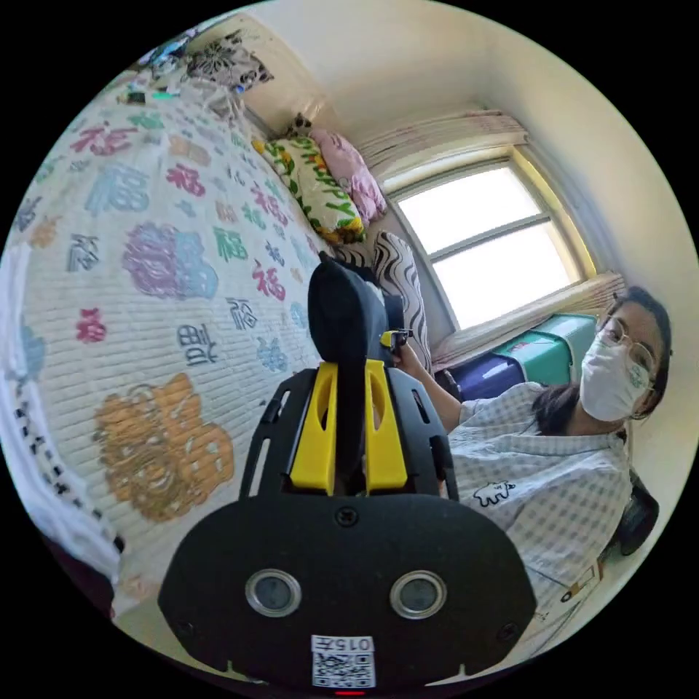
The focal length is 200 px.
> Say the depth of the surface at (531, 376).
The distance from the camera to the surface at (531, 376) is 876 mm.
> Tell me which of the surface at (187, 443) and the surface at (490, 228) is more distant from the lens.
Of the surface at (187, 443) and the surface at (490, 228), the one farther from the camera is the surface at (490, 228).
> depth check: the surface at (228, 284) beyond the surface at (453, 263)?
no
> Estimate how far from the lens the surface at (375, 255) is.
In camera coordinates, the surface at (375, 255) has a depth of 1333 mm.
